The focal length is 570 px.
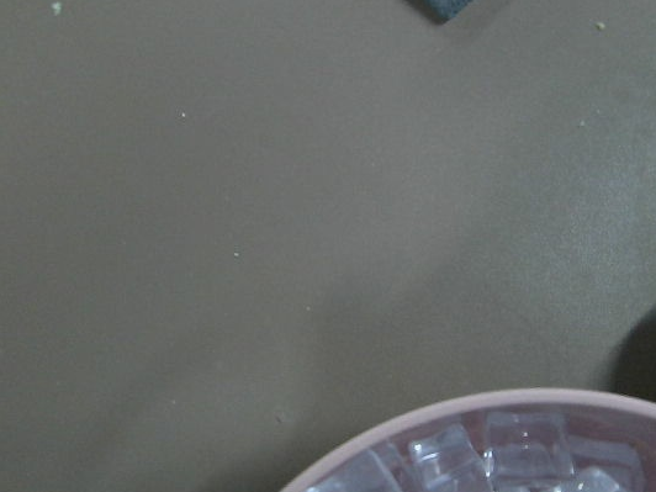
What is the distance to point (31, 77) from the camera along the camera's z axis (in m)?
0.273

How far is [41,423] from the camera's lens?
0.243 metres

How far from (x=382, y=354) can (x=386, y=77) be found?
0.416ft

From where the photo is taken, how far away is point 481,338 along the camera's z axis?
9.47 inches

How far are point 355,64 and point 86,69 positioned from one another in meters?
0.126

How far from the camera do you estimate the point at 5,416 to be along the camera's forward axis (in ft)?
0.801

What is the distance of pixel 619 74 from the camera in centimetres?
25.9

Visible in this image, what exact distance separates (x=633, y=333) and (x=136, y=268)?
216mm

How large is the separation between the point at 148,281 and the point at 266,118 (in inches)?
3.54

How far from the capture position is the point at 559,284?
24.3cm

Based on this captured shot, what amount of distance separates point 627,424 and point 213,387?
0.158 meters

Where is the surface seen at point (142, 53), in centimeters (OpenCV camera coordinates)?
(-8.7, -9.0, 27.3)

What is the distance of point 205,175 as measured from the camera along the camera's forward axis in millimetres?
260

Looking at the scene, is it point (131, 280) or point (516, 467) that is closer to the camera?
point (516, 467)

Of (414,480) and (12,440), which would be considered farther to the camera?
(12,440)

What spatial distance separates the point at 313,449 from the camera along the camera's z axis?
0.236 m

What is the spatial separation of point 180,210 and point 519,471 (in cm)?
17.4

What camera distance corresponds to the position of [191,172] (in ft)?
0.855

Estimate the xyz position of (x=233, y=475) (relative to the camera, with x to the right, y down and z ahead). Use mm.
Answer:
(-39, 94, 235)

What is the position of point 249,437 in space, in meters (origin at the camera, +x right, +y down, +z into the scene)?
(-0.032, 0.080, 0.238)

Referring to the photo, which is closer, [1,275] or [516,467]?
[516,467]
